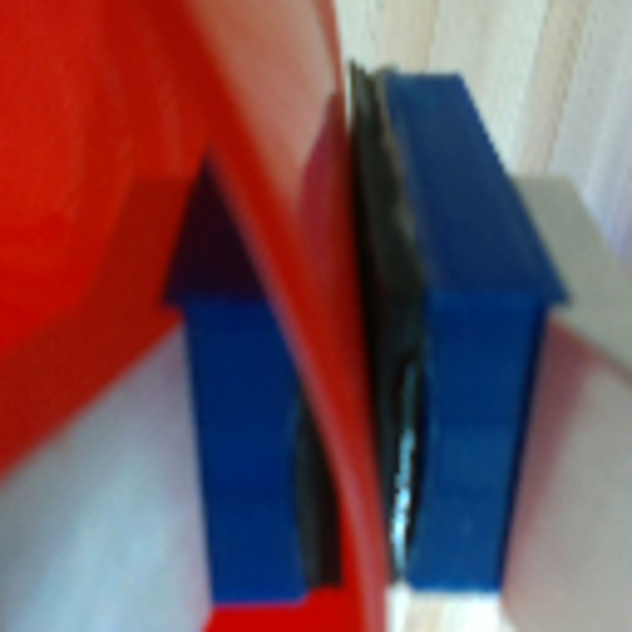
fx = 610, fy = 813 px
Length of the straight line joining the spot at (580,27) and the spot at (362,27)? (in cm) approx 14 cm
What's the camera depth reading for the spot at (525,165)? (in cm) About 39 cm from the camera.
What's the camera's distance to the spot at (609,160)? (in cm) It's about 41 cm away.
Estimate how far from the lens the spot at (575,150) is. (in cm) Its depth is about 40 cm.
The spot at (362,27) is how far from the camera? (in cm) That's 33 cm.
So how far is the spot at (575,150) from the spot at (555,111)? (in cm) About 3 cm apart.
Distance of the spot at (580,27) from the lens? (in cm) The spot at (580,27) sits about 37 cm away.
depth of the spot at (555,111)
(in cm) Looks like 39 cm.
